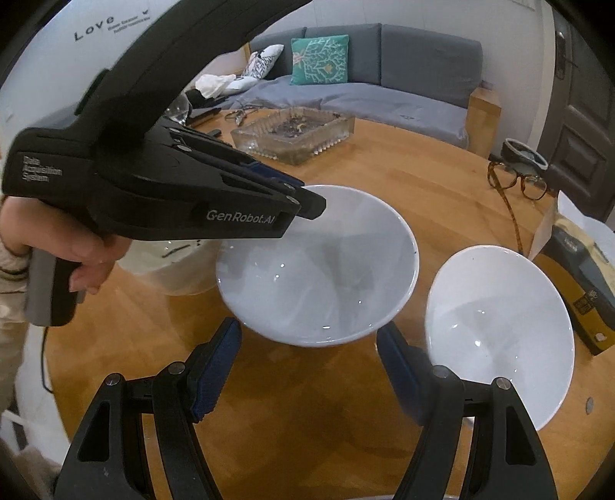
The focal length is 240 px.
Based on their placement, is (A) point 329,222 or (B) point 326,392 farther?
(A) point 329,222

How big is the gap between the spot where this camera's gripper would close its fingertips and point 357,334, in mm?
36

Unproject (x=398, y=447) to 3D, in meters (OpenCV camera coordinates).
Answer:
(0.058, 0.118, 0.107)

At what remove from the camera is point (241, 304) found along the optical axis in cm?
12.9

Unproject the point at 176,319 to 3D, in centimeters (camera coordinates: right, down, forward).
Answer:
(-11.4, 5.1, 18.1)

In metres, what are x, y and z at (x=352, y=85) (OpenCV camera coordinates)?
(0.262, -1.012, 1.063)

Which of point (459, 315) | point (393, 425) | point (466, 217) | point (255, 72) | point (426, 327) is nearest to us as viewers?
point (426, 327)

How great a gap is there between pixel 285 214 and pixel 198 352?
6.7cm

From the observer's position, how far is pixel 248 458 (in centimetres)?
11.1

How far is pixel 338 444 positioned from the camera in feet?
0.377

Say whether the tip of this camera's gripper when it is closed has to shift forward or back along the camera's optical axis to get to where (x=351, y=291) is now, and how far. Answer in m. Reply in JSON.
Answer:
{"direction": "forward", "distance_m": 0.038}

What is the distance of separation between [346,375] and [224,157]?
163 millimetres

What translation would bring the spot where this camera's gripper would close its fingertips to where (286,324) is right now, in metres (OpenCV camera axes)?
(-0.014, 0.003, 0.015)

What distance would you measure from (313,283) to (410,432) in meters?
0.129

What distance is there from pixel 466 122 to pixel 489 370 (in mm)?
845

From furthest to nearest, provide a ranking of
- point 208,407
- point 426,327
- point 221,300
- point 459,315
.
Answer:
point 221,300 > point 459,315 > point 426,327 > point 208,407

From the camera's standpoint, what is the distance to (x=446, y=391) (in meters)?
0.061

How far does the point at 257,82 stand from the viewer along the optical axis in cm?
132.9

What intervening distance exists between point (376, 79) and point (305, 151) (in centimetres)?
133.7

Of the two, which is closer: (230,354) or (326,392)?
(230,354)

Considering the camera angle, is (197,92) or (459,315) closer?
(459,315)

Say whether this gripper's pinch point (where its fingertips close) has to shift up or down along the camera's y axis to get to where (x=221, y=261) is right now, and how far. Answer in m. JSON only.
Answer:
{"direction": "up", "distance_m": 0.036}

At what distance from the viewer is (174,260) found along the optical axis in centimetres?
13.5

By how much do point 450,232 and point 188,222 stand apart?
237 mm

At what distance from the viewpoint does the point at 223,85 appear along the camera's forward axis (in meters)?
1.225

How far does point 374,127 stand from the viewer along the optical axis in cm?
39.0

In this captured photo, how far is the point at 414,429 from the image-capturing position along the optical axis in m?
0.113
